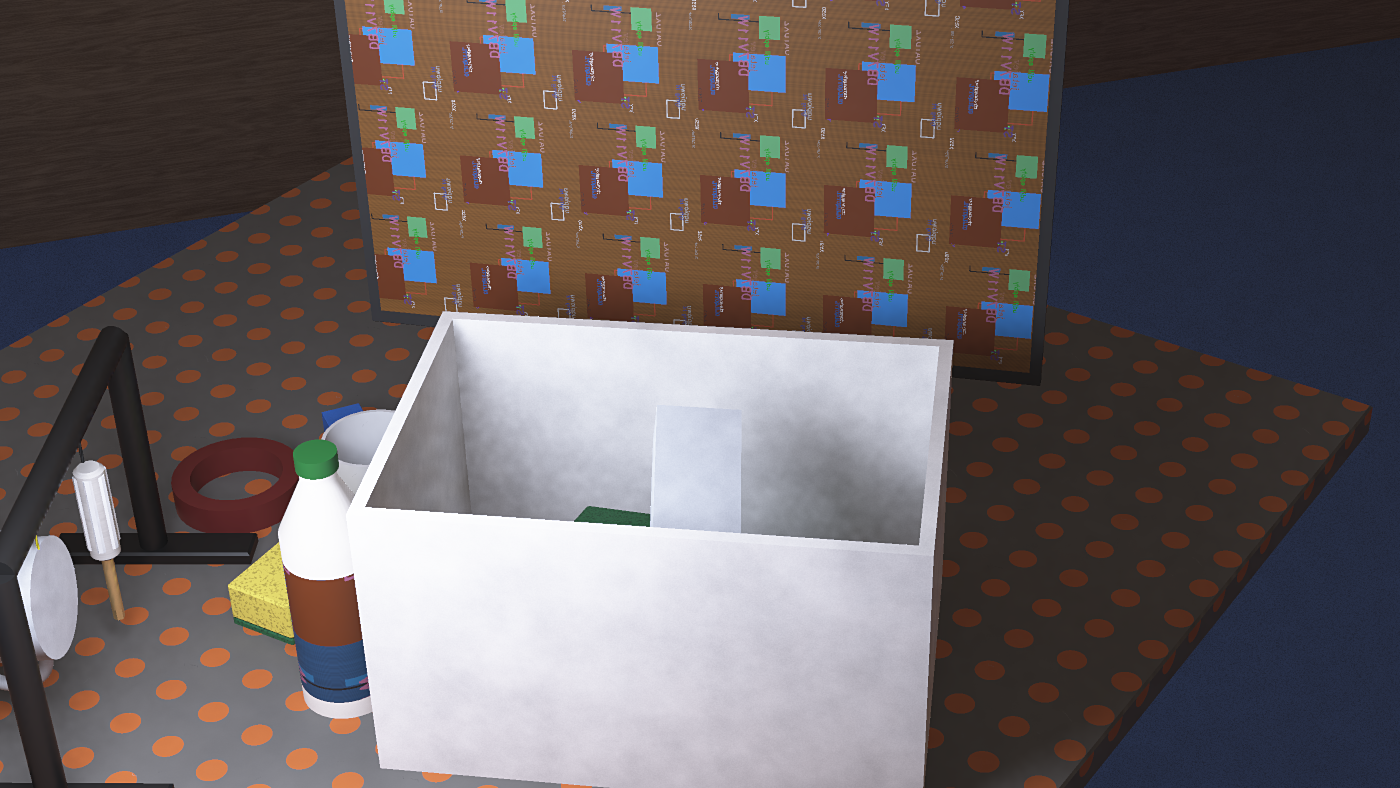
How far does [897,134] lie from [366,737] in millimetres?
583

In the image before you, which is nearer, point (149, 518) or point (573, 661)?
point (573, 661)

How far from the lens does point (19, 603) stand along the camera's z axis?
140.5 cm

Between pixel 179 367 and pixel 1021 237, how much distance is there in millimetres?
807

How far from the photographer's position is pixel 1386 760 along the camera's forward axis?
2780mm

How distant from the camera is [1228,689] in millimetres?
2902

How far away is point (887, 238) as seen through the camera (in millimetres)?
1649

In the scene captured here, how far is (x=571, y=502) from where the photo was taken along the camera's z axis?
5.568 ft

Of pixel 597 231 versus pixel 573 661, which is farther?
pixel 597 231

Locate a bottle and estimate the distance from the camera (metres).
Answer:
[324, 586], 1.513 metres

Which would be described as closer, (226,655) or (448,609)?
(448,609)

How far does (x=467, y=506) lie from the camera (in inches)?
67.04

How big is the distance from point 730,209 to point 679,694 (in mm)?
402

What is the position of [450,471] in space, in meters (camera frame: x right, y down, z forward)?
(-0.188, 0.058, 1.642)

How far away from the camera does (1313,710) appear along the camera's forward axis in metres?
2.86

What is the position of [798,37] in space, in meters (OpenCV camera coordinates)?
(0.071, -0.258, 1.576)

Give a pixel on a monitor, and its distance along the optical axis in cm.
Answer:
[714,164], 164.7 cm

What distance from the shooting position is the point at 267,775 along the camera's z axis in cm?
153.0

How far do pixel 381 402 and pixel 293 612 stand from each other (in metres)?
0.41
